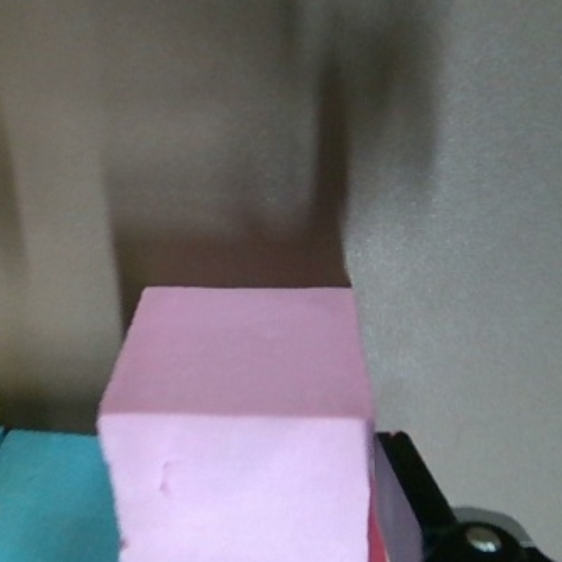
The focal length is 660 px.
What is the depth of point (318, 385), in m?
0.15
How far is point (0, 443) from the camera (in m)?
0.22
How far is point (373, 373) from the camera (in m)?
0.21
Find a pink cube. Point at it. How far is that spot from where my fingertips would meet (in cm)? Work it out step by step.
Where the fingertips would meet: pixel (183, 441), depth ≈ 16.4 cm
Pink cube: pixel (235, 416), depth ≈ 14.4 cm
Forward = object depth - fingertip depth = 14.4 - 16.4 = -2.0 cm
Right of the fingertips ≈ 1.3 cm
Down from the fingertips ≈ -1.3 cm
Distance = √(forward² + right² + down²) = √((-2.0)² + 1.3² + (-1.3)²) = 2.7 cm
